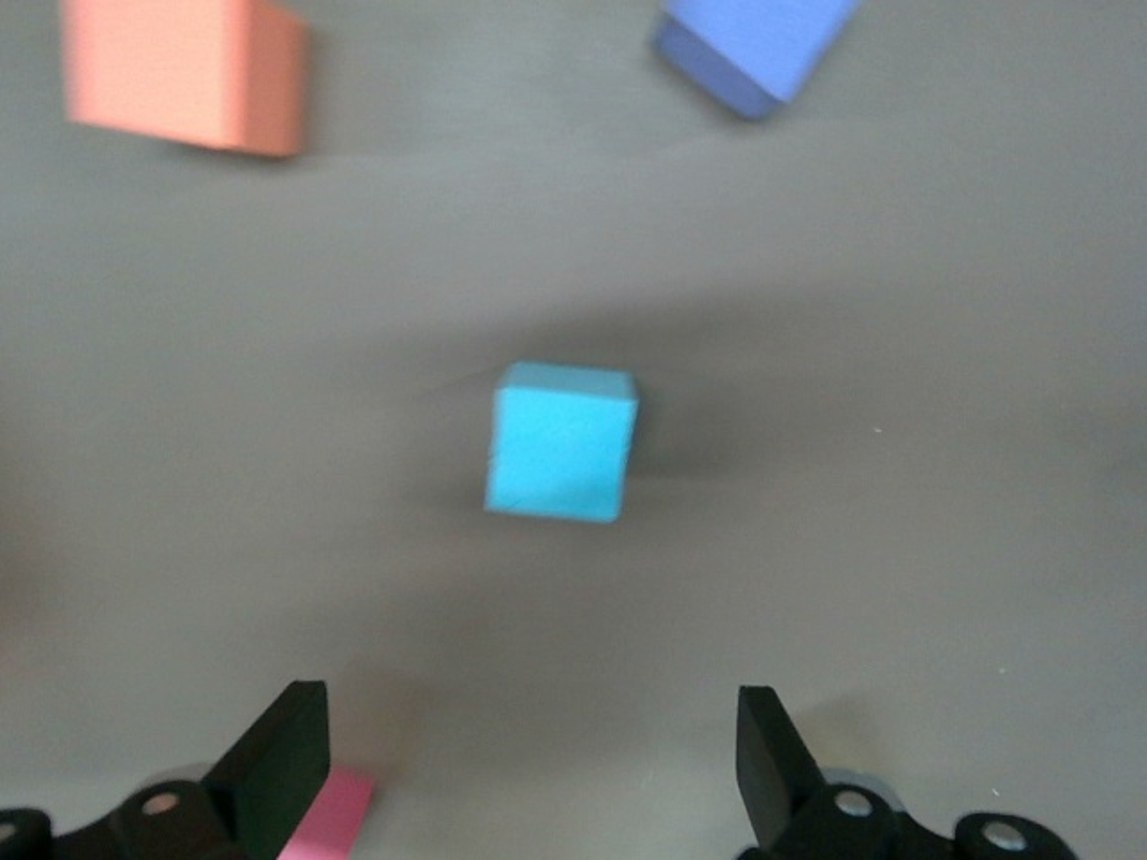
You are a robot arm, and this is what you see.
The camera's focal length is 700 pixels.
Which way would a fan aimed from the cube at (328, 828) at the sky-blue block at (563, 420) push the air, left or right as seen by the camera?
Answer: Right
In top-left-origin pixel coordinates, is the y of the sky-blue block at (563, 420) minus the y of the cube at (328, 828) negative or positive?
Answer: Negative
